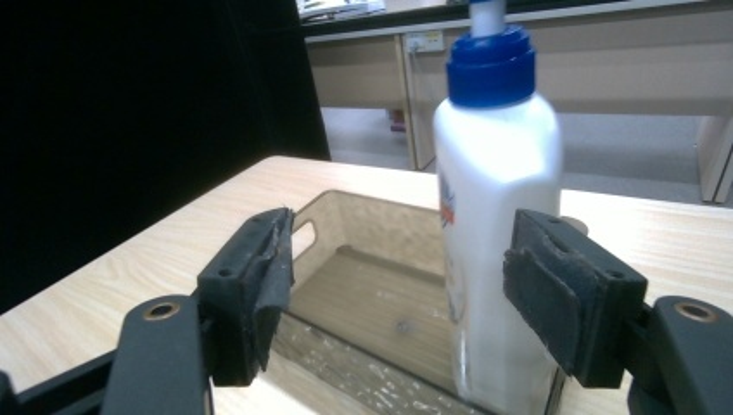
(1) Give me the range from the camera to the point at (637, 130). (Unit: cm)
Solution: 177.2 centimeters
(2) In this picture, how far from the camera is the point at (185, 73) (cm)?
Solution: 131.2 centimeters
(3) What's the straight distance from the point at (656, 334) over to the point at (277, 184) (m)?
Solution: 0.598 meters
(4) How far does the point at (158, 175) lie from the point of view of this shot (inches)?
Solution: 51.3 inches
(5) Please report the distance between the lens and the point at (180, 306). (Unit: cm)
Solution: 6.5 centimeters
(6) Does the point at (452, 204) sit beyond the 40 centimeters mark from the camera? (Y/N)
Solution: N
